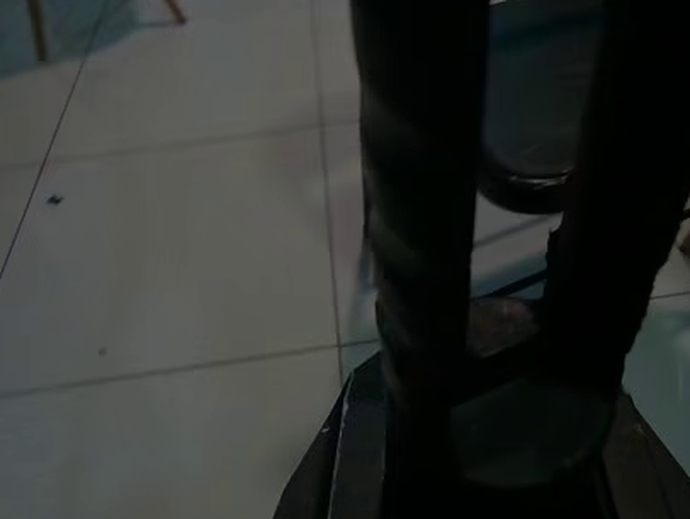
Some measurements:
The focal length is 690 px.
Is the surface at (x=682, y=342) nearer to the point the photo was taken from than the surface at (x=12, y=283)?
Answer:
yes
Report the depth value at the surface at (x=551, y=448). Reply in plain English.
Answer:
The surface at (x=551, y=448) sits 0.066m from the camera.
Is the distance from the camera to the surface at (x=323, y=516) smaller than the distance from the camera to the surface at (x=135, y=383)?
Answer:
yes
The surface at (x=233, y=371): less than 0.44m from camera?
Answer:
no
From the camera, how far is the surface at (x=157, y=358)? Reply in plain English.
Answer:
The surface at (x=157, y=358) sits 1.037m from the camera.
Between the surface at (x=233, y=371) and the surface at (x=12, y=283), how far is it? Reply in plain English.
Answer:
The Euclidean distance from the surface at (x=12, y=283) to the surface at (x=233, y=371) measures 0.441m.
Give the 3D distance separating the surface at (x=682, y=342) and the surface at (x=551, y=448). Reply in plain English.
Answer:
A string stretched from the surface at (x=682, y=342) to the surface at (x=551, y=448) would measure 0.974m.
